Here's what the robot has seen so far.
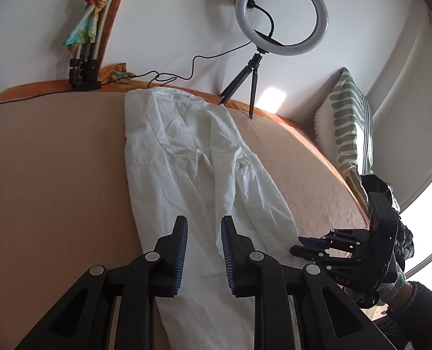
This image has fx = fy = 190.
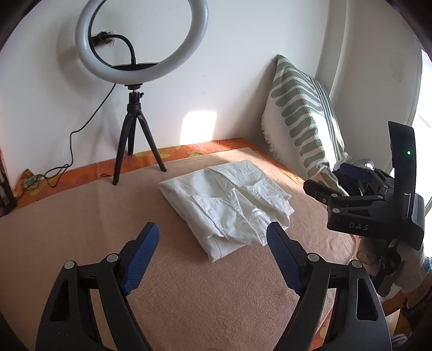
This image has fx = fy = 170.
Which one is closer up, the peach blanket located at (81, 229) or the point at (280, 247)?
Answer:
the point at (280, 247)
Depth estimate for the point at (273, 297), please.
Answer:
0.198 meters
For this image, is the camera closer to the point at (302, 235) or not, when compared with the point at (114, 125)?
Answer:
yep
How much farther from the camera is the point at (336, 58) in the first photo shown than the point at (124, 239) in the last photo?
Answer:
0.349 meters
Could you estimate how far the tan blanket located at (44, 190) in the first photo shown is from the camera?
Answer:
0.155 meters
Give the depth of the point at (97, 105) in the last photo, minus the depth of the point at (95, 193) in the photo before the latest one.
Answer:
0.104 meters
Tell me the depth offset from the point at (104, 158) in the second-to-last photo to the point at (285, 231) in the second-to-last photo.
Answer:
0.044 meters
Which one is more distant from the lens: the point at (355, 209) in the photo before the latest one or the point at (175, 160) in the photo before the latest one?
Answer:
the point at (355, 209) in the photo before the latest one
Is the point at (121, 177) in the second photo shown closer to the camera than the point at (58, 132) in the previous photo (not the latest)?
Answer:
nope
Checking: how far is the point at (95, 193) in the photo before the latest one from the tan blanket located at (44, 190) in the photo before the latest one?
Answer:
0.072 meters
